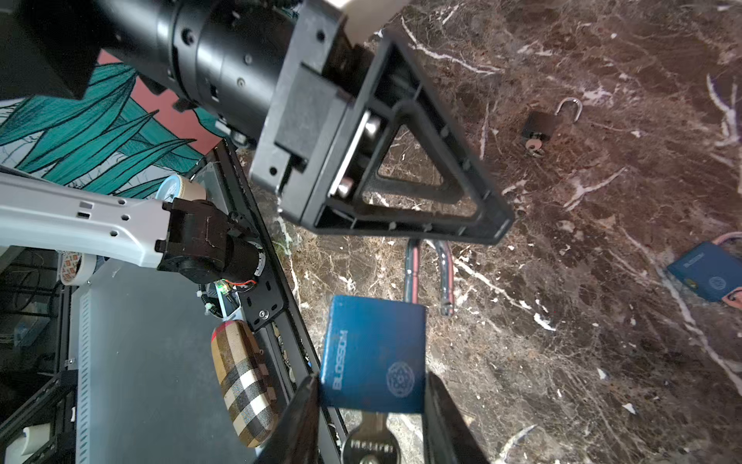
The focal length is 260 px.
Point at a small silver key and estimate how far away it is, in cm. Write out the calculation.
Pixel: (369, 447)
Opposite edges: (347, 437), (395, 437)
Span in pixels = 395 - 347 = 48 px
Real span ≈ 1.5 cm
Distance = focal length * real span / span in pixels = 260 * 1.5 / 48 = 8.1 cm
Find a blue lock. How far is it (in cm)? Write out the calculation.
Pixel: (372, 377)
Opposite edges: (324, 350), (424, 360)
Span in pixels = sqrt((424 - 324)^2 + (360 - 350)^2) = 100 px
Real span ≈ 3.5 cm
Distance = focal length * real span / span in pixels = 260 * 3.5 / 100 = 9.1 cm
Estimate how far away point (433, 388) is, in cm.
8.0
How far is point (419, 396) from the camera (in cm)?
8.4
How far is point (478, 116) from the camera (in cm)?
36.3
